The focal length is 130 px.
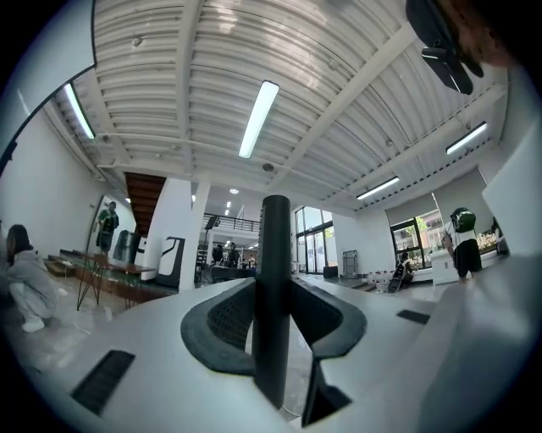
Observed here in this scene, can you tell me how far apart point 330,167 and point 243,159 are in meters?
1.875

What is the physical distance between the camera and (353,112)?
135.8 centimetres

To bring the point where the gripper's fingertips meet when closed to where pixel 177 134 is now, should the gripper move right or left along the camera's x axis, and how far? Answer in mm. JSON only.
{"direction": "left", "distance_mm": 1671}

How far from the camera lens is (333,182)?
3.070 meters

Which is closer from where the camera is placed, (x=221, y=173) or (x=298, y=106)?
(x=298, y=106)

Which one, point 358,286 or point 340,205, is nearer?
point 358,286

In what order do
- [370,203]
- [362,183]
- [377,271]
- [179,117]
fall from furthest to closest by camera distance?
1. [370,203]
2. [377,271]
3. [362,183]
4. [179,117]

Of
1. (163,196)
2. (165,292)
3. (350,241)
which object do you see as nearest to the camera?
(165,292)

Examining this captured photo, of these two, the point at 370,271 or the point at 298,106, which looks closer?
the point at 298,106

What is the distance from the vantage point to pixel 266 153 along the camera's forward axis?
7.526 ft

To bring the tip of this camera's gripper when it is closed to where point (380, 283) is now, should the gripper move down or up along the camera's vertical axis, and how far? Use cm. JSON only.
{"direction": "down", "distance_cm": 213.3}

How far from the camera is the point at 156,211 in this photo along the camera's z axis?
213.9 cm

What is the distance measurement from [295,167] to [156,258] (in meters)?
3.573

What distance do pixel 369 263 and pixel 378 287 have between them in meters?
1.047

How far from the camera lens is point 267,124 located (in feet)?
5.655

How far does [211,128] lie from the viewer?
1.728 metres

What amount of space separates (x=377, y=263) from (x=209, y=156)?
19.611 ft

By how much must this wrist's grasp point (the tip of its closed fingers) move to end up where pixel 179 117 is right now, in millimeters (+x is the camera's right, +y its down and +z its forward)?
(-1325, -1483, 1209)

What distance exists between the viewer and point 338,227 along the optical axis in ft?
17.616

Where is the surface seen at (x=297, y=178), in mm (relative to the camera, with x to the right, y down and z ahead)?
(635, -932, 3002)

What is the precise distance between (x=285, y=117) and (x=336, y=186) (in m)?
2.356

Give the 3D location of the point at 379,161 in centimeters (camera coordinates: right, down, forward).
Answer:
(235.6, -120.4, 215.9)

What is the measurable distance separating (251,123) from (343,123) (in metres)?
1.406

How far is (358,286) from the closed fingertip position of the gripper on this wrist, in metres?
4.552

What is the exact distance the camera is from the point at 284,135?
75.41 inches

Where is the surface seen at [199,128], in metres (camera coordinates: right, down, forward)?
(-1.192, -1.461, 1.698)

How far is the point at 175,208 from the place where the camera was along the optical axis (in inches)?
113.49
